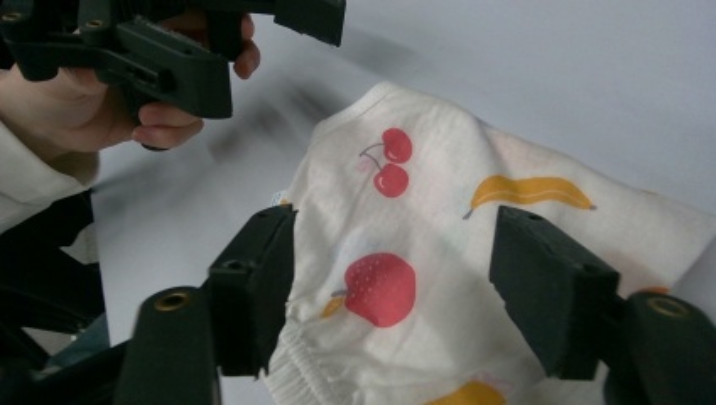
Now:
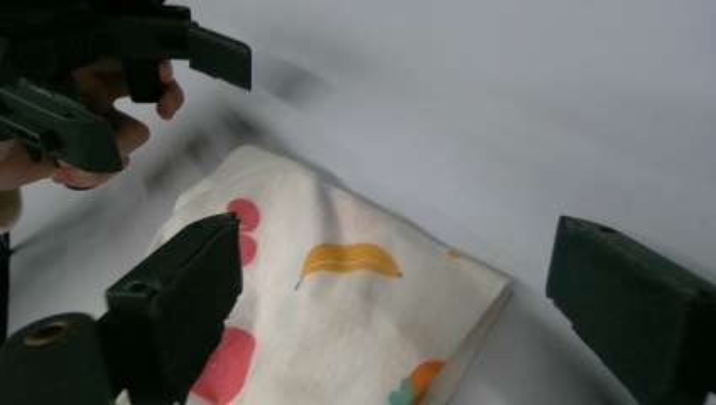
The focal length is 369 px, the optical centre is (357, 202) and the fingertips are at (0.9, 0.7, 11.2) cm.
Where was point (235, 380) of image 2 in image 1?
[397, 304]
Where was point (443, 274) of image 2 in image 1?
[648, 207]
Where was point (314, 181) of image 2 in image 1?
[472, 118]
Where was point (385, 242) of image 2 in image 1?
[571, 175]
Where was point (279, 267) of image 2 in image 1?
[438, 198]
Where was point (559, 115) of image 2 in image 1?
out of view
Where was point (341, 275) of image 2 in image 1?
[521, 206]
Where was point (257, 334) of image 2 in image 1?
[414, 263]
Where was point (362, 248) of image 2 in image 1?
[540, 182]
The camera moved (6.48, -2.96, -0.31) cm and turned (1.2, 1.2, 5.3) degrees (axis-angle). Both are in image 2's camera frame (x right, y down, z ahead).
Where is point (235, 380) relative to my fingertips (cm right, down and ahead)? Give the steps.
Match in image 1: (397, 304)
Lens distortion: small
Corrected for the turn = (397, 304) rotated by (-1.2, -1.2, -5.3) degrees = (399, 308)
Disparity in x = 399 - 235 = 164 px
Pixels from centre = 399 - 357 = 42 px
Depth = (focal length · move right - pixels from centre · move ahead) / disparity = (369 · 6.48 - 42 · (-0.31)) / 164 = (2391.12 - (-13.02)) / 164 = 2404.14 / 164 = 14.7 cm
Right of the camera = (x - centre x) · depth / focal length = (235 - 357) · 14.7 / 369 = -4.9 cm
Down from the camera = (y - centre y) · depth / focal length = (380 - 202) · 14.7 / 369 = 7.1 cm
Offset = (right, down, depth) - fingertips = (-4.9, 7.1, 14.7) - (0.9, 0.7, 11.2) = (-5.8, 6.4, 3.5) cm
Between the fingers? no
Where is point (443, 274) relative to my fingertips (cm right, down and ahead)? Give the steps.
Match in image 1: (648, 207)
Lens distortion: small
Corrected for the turn = (648, 207) rotated by (-1.2, -1.2, -5.3) degrees = (635, 188)
Disparity in x = 635 - 443 = 192 px
Pixels from centre = 635 - 357 = 278 px
Depth = (focal length · move right - pixels from centre · move ahead) / disparity = (369 · 6.48 - 278 · (-0.31)) / 192 = (2391.12 - (-86.18)) / 192 = 2477.3 / 192 = 12.9 cm
Right of the camera = (x - centre x) · depth / focal length = (443 - 357) · 12.9 / 369 = 3.0 cm
Down from the camera = (y - centre y) · depth / focal length = (274 - 202) · 12.9 / 369 = 2.5 cm
Offset = (right, down, depth) - fingertips = (3.0, 2.5, 12.9) - (0.9, 0.7, 11.2) = (2.1, 1.8, 1.7) cm
Between the fingers? no
